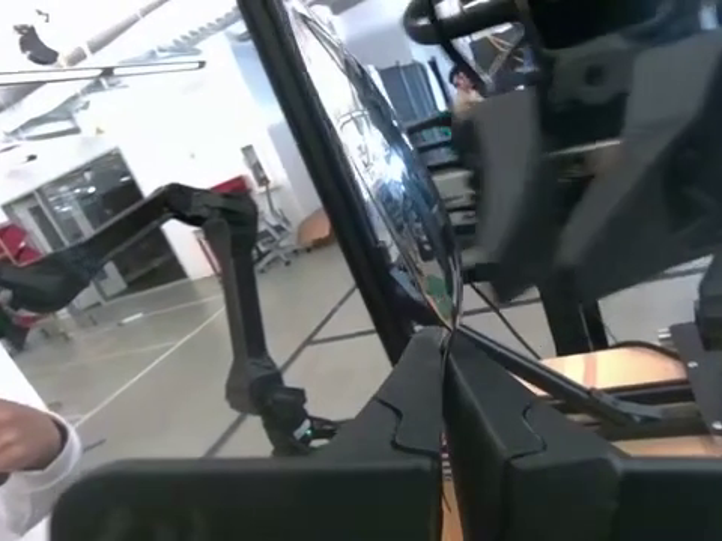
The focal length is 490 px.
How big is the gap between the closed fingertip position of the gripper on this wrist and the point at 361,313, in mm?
3397

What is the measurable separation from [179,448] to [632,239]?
291.9 centimetres

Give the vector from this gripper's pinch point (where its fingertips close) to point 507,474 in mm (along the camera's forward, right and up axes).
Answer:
(-47, -1, -7)

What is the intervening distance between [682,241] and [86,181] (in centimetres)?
598.7

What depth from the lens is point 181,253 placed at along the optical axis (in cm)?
579.6

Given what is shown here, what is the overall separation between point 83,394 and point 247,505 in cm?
460.5

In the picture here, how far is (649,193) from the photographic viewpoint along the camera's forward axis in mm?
110

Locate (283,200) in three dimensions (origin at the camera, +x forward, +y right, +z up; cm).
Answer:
(538.4, -82.3, 75.8)

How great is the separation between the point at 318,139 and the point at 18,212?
5.76 meters

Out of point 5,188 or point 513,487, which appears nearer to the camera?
point 513,487

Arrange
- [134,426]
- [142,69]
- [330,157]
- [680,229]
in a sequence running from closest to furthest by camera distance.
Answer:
[680,229]
[330,157]
[134,426]
[142,69]

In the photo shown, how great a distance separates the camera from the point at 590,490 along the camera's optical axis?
41 millimetres

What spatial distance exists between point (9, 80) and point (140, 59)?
1.10 metres

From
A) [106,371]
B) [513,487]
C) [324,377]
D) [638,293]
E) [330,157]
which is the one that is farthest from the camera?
[106,371]

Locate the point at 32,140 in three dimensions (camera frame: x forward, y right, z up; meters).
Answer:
(5.163, -3.296, 1.313)

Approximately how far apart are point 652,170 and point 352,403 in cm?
241.3

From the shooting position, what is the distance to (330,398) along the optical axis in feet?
8.40

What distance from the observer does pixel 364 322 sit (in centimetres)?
331.7

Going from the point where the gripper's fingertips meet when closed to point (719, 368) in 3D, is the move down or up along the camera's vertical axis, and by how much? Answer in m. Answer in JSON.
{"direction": "down", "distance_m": 0.094}

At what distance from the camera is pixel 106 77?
4966mm

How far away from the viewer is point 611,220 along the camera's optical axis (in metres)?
0.10

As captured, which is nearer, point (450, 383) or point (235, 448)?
point (450, 383)

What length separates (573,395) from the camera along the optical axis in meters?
0.52

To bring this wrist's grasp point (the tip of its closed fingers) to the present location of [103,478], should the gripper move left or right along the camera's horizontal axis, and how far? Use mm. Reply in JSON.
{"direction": "left", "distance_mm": 37}

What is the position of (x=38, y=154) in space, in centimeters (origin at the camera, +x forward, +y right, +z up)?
(518.1, -324.9, 118.1)

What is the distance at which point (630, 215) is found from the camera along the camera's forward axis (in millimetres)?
108

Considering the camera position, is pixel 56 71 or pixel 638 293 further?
pixel 56 71
